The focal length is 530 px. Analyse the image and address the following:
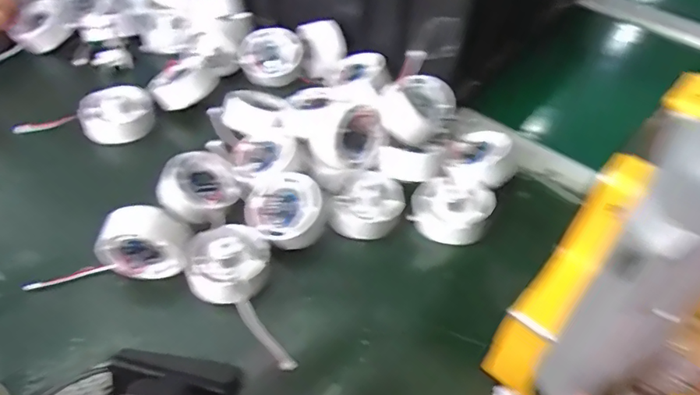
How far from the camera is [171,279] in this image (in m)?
0.393

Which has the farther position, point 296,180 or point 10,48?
point 10,48

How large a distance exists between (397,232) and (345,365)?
0.407 feet

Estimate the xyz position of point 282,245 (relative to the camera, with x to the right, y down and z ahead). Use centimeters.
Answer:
(-5.0, 3.5, 39.1)

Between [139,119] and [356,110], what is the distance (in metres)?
0.213

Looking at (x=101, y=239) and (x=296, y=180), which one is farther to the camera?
(x=296, y=180)

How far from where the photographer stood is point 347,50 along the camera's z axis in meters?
0.535

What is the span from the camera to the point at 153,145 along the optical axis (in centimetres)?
52.7

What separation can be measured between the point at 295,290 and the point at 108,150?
24.8cm

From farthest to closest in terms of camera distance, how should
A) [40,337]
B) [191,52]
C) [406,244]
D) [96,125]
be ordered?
[191,52] → [96,125] → [406,244] → [40,337]

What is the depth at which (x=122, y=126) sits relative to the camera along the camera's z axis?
0.488 meters

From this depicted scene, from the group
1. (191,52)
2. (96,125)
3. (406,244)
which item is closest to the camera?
(406,244)

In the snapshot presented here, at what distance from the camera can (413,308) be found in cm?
37.6

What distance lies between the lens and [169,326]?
1.217 feet

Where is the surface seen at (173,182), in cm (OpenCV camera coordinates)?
(-13.8, -1.2, 41.3)

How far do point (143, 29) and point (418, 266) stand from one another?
1.383 feet

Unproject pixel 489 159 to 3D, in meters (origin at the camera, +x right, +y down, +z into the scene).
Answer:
(0.112, -0.030, 0.427)

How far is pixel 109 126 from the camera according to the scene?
0.487m

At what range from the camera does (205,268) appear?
1.207ft

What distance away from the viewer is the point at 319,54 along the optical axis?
54.7 centimetres

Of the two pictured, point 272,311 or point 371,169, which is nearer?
point 272,311

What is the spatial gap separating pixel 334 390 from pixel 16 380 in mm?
201

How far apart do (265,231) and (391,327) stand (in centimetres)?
11.6
